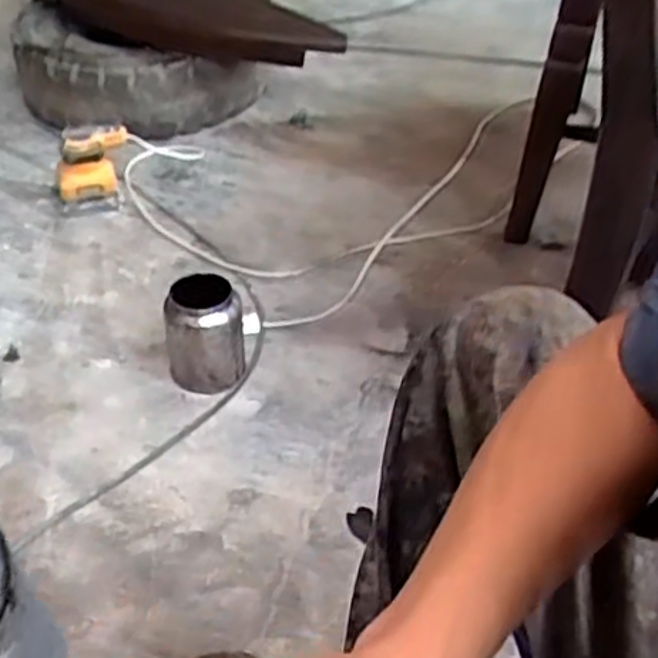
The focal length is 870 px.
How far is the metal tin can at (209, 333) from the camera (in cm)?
115.0
